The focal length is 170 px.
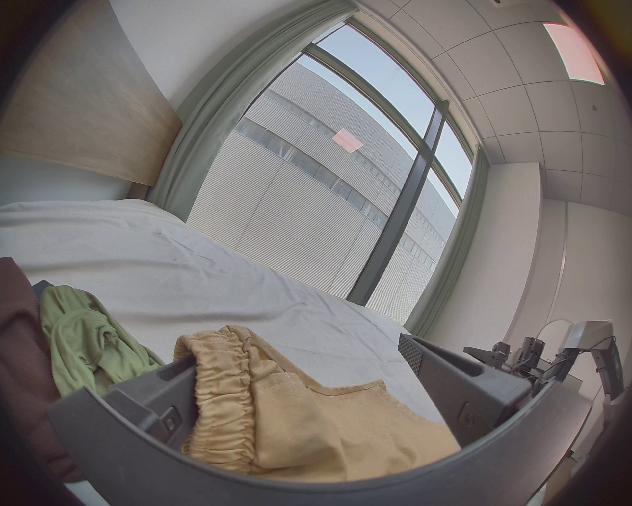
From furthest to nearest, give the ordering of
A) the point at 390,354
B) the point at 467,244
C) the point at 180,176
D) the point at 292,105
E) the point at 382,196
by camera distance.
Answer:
the point at 467,244 → the point at 382,196 → the point at 292,105 → the point at 180,176 → the point at 390,354

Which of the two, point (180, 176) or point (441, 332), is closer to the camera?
point (180, 176)

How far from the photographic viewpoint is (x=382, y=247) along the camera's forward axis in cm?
136.6

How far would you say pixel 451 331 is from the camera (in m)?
1.41

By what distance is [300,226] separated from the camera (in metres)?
1.17

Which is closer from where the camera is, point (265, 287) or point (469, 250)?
point (265, 287)

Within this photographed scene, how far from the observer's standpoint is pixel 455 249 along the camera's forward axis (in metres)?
1.51

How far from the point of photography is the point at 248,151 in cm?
94.7

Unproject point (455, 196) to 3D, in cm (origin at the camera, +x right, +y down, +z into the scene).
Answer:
(170.4, -69.4, 165.6)

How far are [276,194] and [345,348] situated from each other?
0.96 metres

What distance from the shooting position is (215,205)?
0.94 meters

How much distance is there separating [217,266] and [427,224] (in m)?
1.79

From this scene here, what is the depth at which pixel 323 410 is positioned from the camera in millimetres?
208

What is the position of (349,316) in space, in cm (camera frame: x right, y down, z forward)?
(17.6, 32.0, 83.8)

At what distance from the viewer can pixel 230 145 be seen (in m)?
0.90

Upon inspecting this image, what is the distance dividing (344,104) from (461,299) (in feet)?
7.27

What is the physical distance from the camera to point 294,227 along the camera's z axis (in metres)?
1.15

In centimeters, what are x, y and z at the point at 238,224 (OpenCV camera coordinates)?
(-48.4, -18.7, 101.4)

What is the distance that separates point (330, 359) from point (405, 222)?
1284 mm

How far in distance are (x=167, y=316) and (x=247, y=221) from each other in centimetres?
89.0

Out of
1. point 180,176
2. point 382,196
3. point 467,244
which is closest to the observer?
point 180,176

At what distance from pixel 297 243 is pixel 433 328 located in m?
1.76
